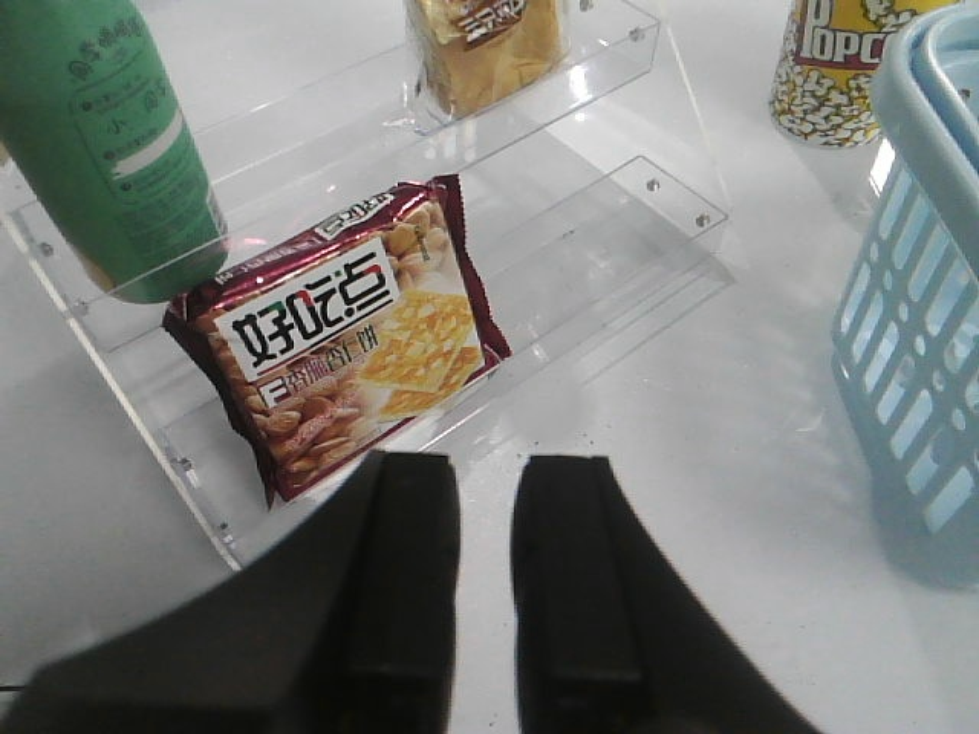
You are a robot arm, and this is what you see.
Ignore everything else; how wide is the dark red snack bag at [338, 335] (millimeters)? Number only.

133

